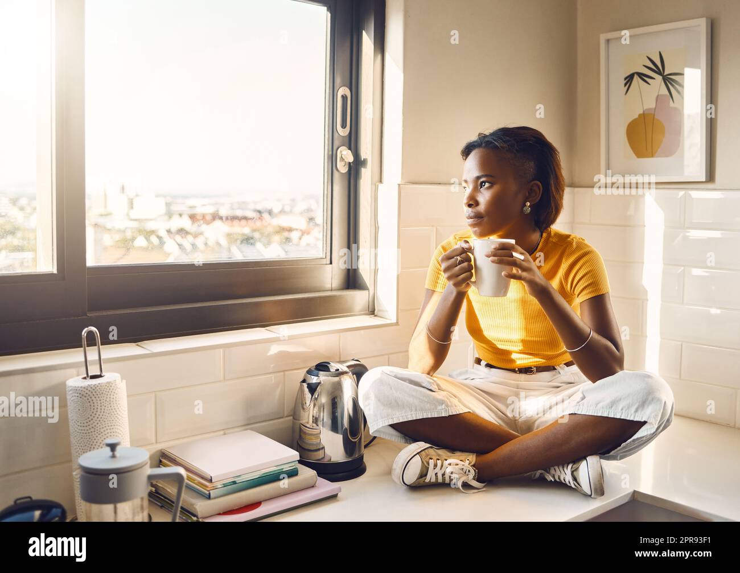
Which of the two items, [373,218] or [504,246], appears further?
[373,218]

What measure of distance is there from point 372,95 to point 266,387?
0.85m

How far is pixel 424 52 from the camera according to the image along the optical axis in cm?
204

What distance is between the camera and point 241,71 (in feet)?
6.06

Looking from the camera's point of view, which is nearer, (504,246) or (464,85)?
(504,246)

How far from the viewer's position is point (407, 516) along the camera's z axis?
1510mm

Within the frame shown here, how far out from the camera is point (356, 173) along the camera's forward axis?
209cm

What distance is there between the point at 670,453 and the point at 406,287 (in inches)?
32.6

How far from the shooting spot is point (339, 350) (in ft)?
6.34

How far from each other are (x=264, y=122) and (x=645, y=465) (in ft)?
4.29

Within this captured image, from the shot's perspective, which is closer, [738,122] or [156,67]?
[156,67]

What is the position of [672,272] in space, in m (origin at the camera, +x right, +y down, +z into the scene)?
(0.93, -0.04, 2.26)

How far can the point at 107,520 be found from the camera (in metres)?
1.15

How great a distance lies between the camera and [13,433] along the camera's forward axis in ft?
4.71

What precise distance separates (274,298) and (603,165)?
47.7 inches

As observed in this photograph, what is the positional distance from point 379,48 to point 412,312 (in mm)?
737

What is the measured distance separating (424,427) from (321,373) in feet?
0.89

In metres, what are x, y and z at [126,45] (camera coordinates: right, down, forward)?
(-0.55, -0.54, 1.66)

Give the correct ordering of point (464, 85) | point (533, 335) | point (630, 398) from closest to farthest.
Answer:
point (630, 398)
point (533, 335)
point (464, 85)

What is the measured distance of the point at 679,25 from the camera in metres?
2.19

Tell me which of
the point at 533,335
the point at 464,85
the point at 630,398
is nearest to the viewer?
the point at 630,398

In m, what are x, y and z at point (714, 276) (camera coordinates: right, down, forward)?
(1.01, -0.03, 2.16)

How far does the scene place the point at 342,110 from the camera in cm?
204
